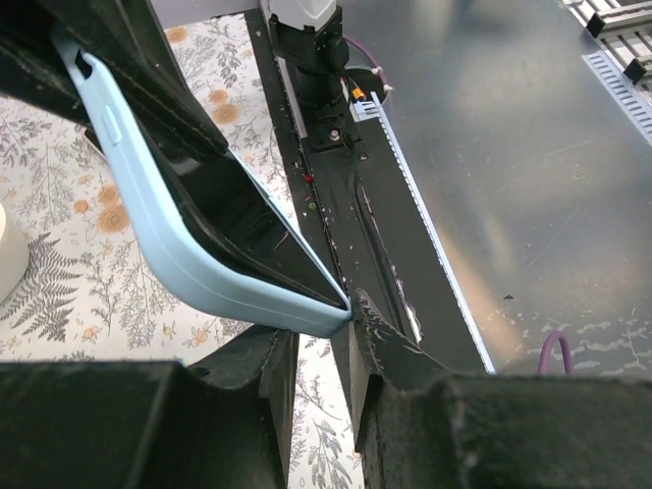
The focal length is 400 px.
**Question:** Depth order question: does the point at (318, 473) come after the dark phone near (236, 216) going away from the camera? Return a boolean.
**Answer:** True

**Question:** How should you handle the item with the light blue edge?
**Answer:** Grip it gently but firmly by its edges so it isn't dropped or scratched.

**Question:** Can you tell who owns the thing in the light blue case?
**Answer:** No, I can't tell who owns it.

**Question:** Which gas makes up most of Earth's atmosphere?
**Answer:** Nitrogen.

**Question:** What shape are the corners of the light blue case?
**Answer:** They're rounded.

